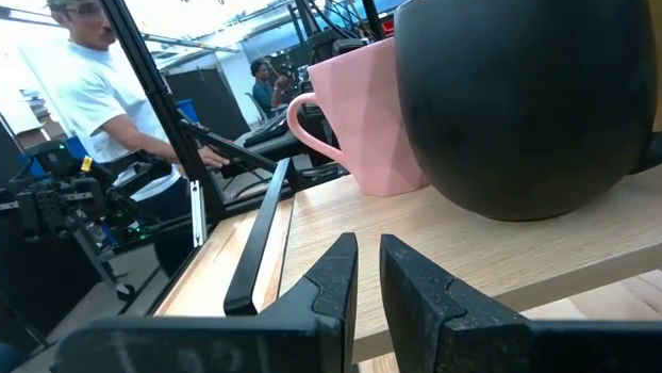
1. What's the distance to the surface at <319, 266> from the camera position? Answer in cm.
8.0
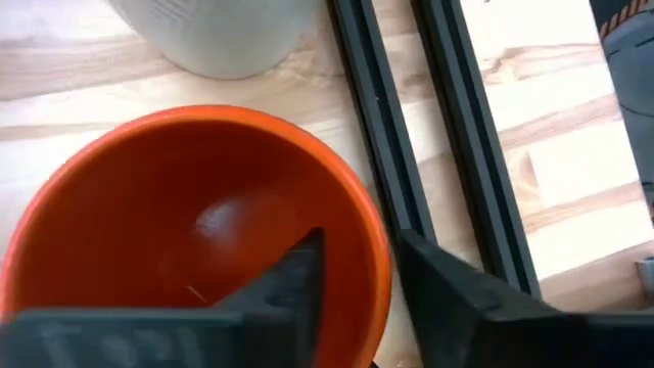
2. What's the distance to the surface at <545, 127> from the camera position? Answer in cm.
19.9
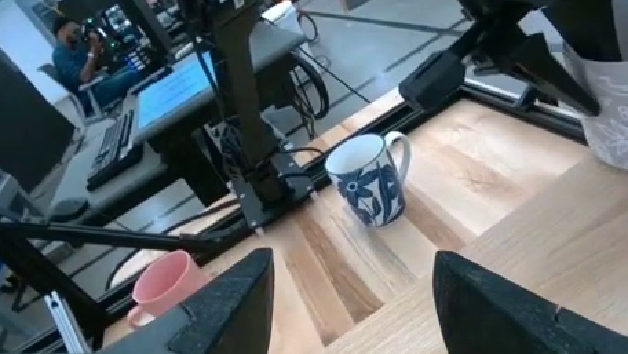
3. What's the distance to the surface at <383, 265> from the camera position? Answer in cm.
56.6
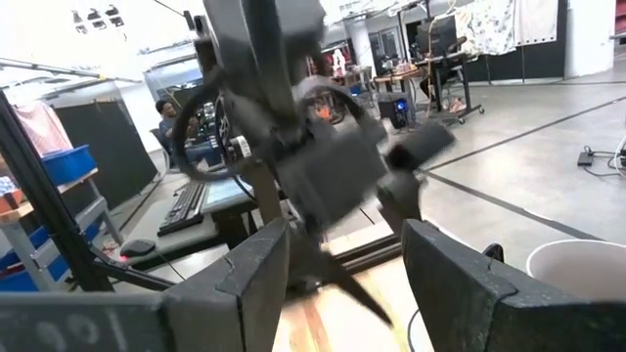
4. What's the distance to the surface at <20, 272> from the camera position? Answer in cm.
211.9
